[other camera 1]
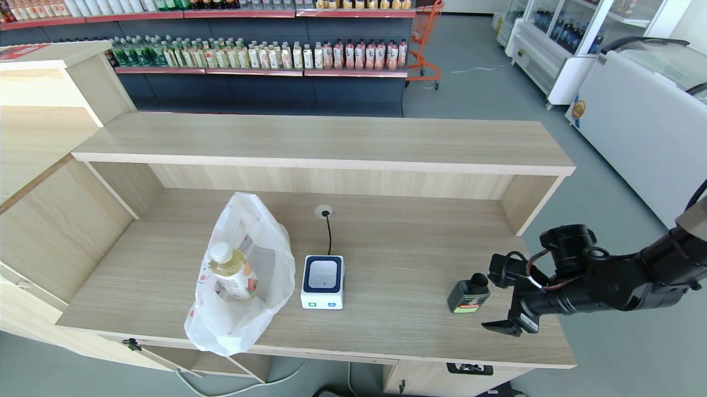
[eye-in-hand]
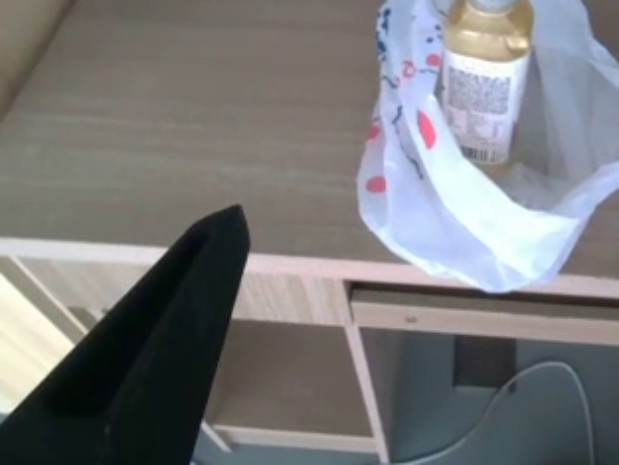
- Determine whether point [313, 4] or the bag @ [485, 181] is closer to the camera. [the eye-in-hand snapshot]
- the bag @ [485, 181]
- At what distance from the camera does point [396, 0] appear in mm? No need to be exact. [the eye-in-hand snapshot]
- 502 mm
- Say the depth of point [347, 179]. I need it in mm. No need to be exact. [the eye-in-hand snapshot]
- 529 mm
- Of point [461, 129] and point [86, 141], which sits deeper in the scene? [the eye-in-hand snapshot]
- point [86, 141]
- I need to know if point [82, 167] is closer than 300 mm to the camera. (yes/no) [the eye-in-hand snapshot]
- no
